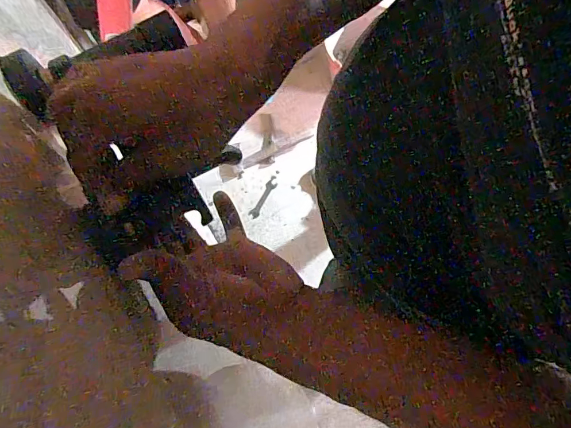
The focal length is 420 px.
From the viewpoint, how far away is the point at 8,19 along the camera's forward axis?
0.679 m

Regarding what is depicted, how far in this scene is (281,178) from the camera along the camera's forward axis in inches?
56.53

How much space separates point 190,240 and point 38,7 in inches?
22.94

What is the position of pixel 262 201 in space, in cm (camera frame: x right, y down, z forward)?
(-8.0, -4.3, 142.0)

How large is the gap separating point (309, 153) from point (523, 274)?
115.1cm

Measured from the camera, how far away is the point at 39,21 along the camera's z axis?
0.709 meters

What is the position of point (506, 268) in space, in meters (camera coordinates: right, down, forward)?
(0.174, 0.043, 0.327)

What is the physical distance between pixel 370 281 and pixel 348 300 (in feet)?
0.081

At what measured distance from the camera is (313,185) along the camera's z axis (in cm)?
143.0

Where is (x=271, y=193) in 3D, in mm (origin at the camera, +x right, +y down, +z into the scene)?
(-49, -71, 1428)

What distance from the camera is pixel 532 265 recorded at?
1.049 feet

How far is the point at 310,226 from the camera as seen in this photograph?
1.392 meters

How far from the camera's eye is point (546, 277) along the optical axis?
12.27 inches

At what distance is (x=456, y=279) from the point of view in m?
0.339

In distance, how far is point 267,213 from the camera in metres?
1.409

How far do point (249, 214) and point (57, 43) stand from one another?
30.53 inches
